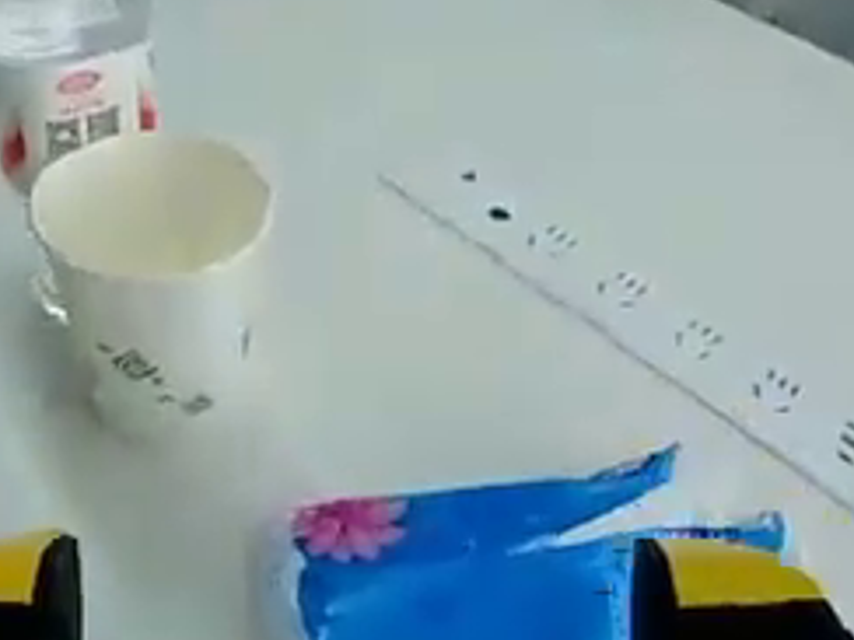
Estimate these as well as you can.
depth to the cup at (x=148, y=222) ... 8.6 in
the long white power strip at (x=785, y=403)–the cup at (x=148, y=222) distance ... 10.4 in
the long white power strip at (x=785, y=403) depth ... 10.5 in
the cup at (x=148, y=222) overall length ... 3.7 in
